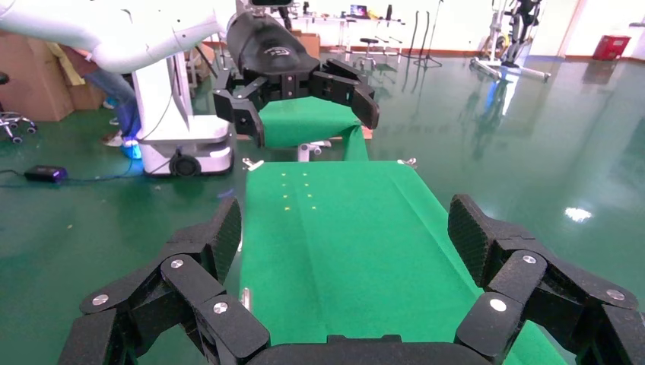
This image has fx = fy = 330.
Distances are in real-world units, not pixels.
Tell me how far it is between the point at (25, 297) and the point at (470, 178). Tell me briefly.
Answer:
7.7 feet or so.
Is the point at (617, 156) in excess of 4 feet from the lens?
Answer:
Yes
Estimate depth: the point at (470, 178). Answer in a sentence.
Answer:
The point at (470, 178) sits about 7.2 feet away.
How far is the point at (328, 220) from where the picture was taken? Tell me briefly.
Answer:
2.9 feet, roughly.
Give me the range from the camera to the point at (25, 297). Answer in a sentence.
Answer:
I'd estimate 4.1 feet.
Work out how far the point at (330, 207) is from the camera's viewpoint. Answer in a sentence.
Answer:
The camera is 3.1 feet from the point at (330, 207).
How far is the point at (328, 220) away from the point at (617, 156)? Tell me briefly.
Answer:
Straight line: 8.9 feet.
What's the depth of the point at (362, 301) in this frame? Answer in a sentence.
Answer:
It's about 2.2 feet away.
